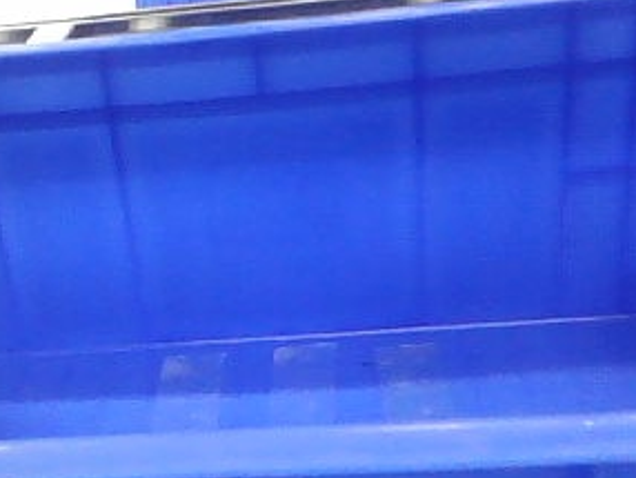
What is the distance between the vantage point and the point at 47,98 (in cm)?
48.4

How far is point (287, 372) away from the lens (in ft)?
1.671

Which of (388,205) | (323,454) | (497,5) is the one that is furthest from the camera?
(388,205)

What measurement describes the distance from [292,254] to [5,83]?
0.153 meters

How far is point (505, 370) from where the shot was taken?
1.641 feet

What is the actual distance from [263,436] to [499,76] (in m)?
0.310

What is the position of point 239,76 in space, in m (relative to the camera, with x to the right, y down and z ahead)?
(-0.035, -0.071, 0.481)

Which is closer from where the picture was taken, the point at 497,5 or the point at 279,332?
the point at 497,5

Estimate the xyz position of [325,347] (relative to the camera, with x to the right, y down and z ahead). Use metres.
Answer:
(0.004, 0.053, 0.526)

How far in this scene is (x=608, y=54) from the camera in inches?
18.92

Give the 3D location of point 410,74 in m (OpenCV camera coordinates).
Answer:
(0.039, -0.071, 0.482)

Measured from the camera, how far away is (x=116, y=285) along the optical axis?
523mm

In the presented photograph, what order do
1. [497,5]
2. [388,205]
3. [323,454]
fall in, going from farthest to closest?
[388,205], [497,5], [323,454]

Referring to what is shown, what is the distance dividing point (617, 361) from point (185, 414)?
19.4 centimetres

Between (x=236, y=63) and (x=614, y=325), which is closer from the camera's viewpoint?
(x=236, y=63)

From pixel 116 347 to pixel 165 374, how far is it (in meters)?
0.037

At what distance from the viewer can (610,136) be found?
495 mm

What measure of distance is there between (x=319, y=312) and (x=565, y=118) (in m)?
0.143

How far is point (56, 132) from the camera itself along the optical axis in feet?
1.609

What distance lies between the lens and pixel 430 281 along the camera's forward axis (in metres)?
0.523

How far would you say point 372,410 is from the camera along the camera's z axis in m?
0.478

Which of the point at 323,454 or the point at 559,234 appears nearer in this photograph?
the point at 323,454
